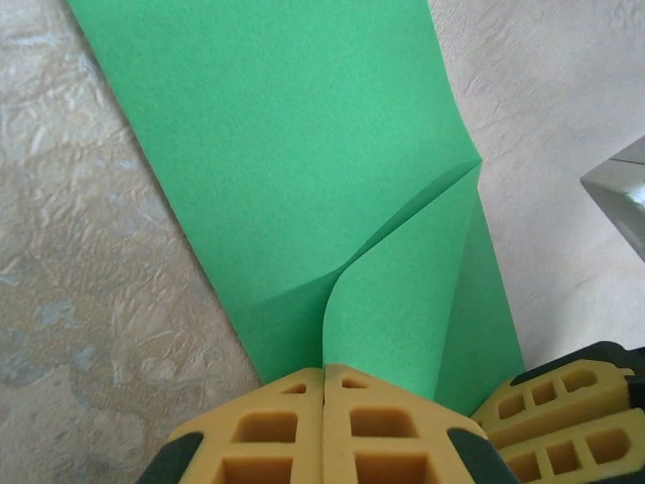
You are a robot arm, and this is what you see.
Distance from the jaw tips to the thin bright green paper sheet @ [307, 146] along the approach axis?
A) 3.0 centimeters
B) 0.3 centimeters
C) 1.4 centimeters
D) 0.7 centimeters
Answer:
A)
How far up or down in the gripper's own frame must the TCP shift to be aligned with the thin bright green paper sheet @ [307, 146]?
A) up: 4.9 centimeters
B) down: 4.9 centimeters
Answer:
A)
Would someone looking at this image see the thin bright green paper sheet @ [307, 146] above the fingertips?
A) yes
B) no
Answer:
A)
